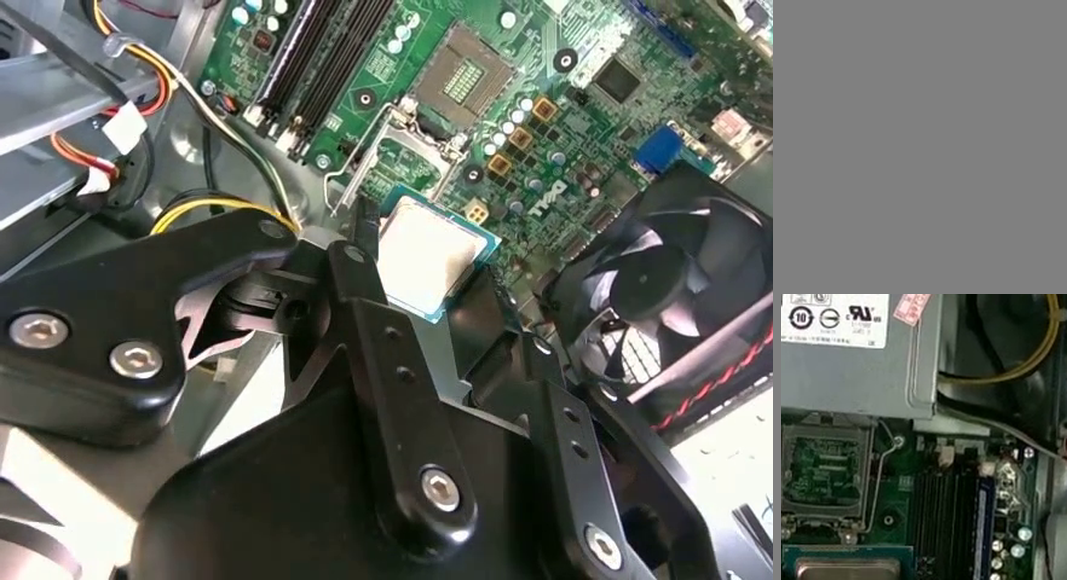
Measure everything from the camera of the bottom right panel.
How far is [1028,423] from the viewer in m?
0.33

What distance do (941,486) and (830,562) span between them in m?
0.15

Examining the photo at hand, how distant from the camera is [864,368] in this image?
155mm

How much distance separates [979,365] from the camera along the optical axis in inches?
12.61

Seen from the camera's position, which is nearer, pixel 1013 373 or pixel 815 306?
pixel 815 306

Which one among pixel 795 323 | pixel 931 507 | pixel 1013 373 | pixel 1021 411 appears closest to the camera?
pixel 795 323

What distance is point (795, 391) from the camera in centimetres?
15.2

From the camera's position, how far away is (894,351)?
0.514 feet

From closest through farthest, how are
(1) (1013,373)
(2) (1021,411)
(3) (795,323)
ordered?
(3) (795,323) < (1) (1013,373) < (2) (1021,411)

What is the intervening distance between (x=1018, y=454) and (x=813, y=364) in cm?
18.3

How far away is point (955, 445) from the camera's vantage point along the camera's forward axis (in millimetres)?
305

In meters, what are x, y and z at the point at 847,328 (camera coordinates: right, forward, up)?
(-0.022, 0.153, 0.031)

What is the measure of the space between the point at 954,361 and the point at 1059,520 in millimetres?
109

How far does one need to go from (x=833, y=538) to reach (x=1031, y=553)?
11.0cm

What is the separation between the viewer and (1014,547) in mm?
310

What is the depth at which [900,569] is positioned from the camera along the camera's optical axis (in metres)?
0.16

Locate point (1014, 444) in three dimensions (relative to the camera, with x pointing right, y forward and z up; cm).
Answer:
(4.8, 31.4, -0.3)

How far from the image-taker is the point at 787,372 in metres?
0.15

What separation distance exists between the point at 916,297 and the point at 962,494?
16.6 cm

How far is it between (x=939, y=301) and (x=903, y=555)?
0.246 feet

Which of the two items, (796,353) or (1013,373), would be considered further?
(1013,373)

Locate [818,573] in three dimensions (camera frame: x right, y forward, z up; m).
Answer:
(-0.030, 0.153, -0.038)

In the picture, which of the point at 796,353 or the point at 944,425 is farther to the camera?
the point at 944,425
